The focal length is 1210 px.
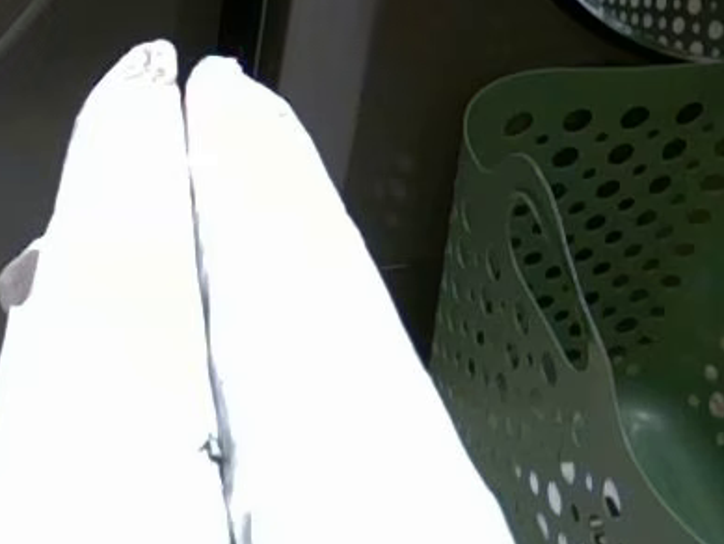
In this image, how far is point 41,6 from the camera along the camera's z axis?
0.63m

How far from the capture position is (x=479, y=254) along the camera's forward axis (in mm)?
741

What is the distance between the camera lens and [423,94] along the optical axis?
77.2cm

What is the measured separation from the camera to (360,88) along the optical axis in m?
0.75

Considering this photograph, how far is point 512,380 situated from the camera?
717mm

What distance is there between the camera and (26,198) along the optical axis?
2.333ft

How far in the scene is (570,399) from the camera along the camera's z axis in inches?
25.31

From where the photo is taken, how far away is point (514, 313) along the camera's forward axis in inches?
27.31

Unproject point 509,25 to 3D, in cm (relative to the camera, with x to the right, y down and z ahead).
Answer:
(8.3, -14.7, 75.6)

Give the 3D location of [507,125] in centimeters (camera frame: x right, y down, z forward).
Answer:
(8.6, -9.3, 80.5)

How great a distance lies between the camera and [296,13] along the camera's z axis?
2.359ft
